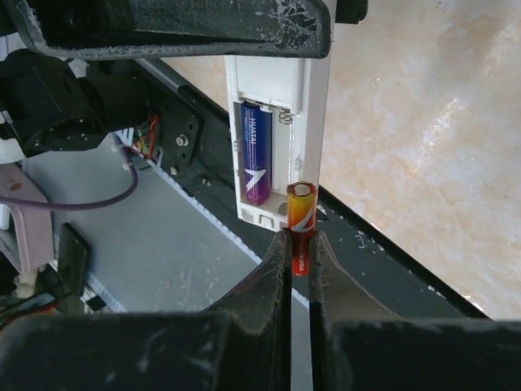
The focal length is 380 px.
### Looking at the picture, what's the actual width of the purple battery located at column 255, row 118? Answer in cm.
1.0 cm.

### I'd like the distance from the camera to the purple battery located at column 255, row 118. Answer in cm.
12.6 cm.

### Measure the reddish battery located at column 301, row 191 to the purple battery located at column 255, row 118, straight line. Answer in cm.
2.9 cm.

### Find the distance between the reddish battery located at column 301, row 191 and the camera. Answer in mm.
131 mm.

